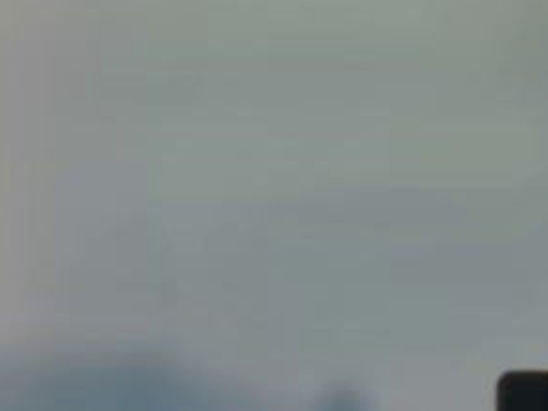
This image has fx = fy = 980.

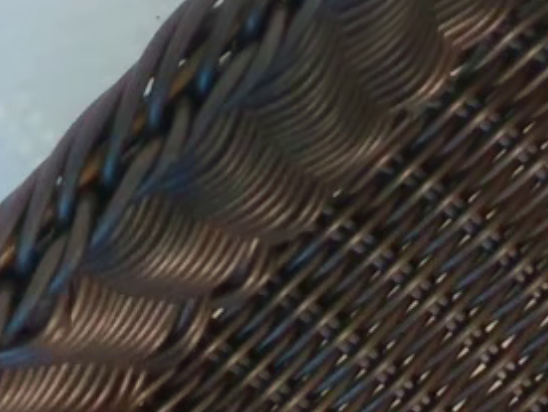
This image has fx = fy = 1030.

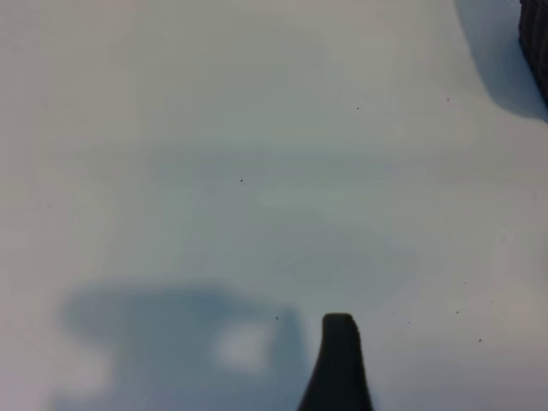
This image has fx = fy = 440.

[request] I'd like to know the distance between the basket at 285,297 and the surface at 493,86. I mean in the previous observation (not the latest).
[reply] 7.3 centimetres
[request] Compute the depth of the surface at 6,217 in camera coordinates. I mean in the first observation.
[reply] 34.8 centimetres
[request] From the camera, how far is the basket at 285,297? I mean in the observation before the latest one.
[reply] 25.7 centimetres
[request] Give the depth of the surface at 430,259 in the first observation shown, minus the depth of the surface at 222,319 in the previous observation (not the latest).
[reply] 7.3 centimetres
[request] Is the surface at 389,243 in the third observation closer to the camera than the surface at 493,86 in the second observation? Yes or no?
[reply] No
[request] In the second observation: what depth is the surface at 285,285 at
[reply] 25.7 centimetres
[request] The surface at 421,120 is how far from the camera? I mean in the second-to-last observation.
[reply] 25.5 centimetres
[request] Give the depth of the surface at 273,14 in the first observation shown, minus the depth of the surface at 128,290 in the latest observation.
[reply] 9.7 centimetres
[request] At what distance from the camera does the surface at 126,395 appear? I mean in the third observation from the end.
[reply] 31.7 centimetres
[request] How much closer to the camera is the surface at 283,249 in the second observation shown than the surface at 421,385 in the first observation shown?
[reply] 5.5 centimetres
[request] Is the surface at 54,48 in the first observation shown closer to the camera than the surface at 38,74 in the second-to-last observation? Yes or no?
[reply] No
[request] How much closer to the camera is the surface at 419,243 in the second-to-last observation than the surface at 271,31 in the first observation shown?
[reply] 12.3 centimetres
